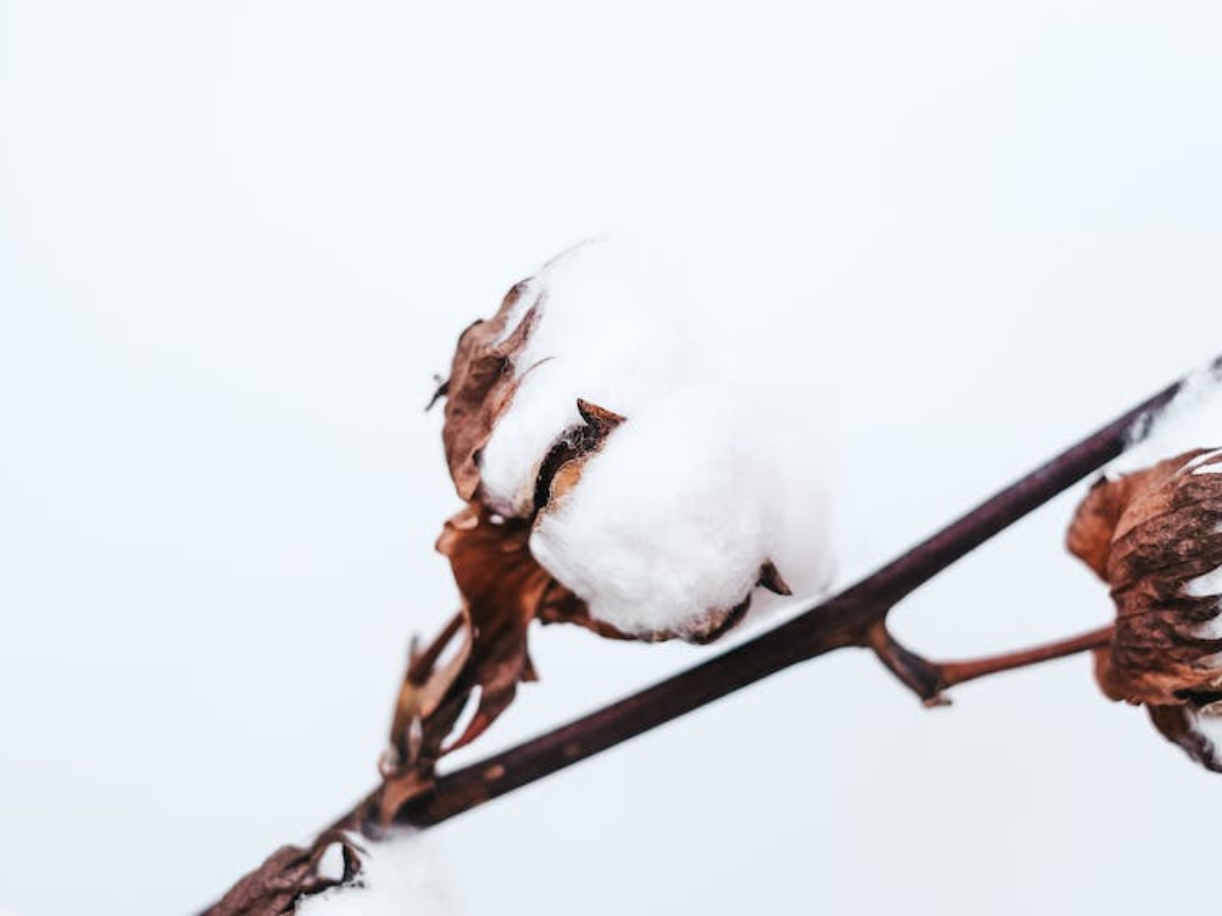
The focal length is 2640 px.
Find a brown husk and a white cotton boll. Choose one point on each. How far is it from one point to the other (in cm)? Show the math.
Brown husk: at (1165, 563), depth: about 37.1 cm
White cotton boll: at (684, 517), depth: about 37.3 cm
Offset in the image plane: about 6.8 cm
Depth offset = 37.3 - 37.1 = 0.2 cm
Straight-line distance = sqrt(offset in the image plane^2 + depth offset^2) = sqrt(6.8^2 + 0.2^2) = 6.8 cm
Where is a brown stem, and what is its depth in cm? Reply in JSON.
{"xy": [967, 669], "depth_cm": 40.0}
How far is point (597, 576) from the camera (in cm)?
38.4
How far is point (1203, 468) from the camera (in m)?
0.372
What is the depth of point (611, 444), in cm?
37.8
